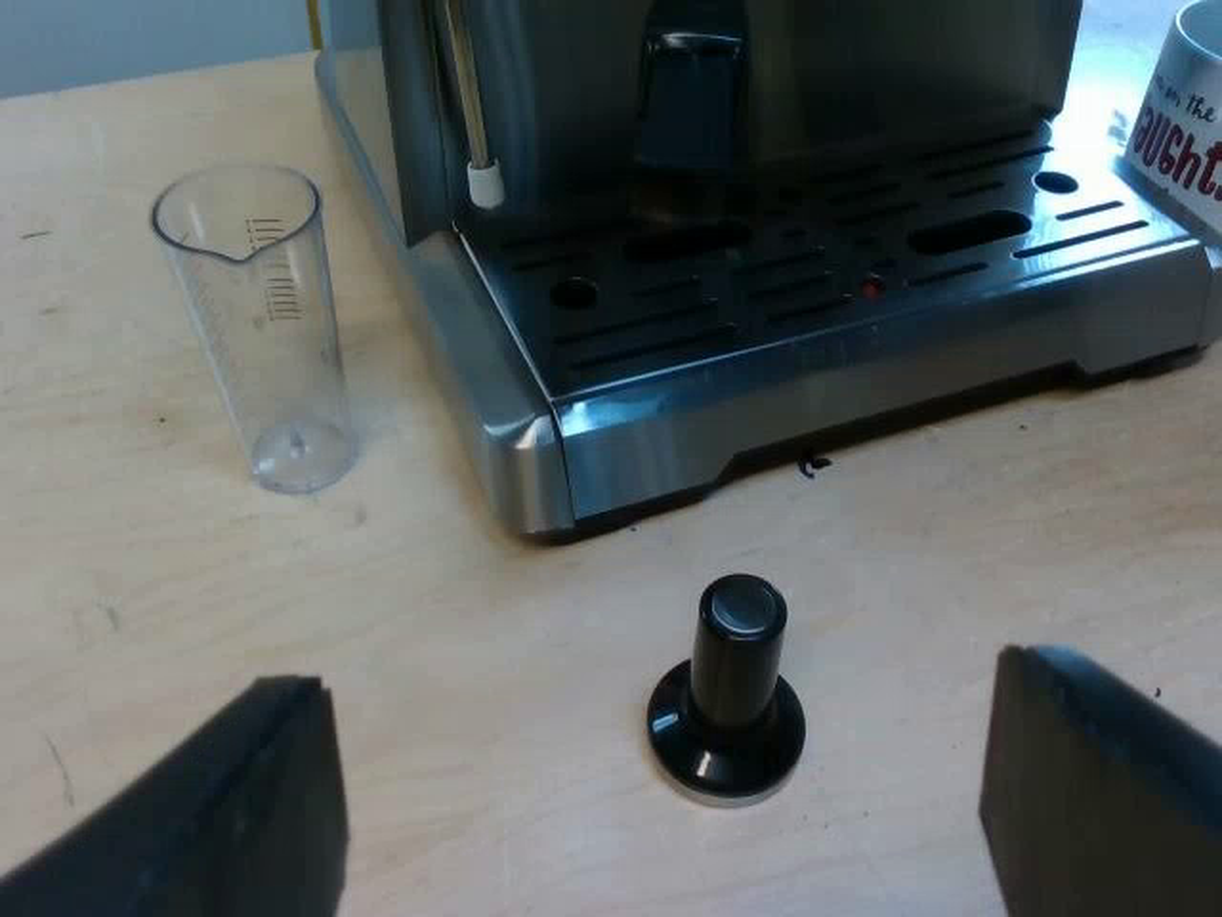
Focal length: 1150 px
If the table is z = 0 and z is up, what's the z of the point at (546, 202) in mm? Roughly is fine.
65
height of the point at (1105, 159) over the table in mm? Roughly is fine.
56
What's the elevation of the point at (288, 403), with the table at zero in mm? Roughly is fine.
45
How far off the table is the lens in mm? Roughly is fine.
319
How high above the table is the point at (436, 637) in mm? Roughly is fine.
0
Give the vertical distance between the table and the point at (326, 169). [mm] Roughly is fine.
0
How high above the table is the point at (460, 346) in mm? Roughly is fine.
49
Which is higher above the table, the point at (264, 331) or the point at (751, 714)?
point at (264, 331)
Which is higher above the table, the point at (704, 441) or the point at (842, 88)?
point at (842, 88)
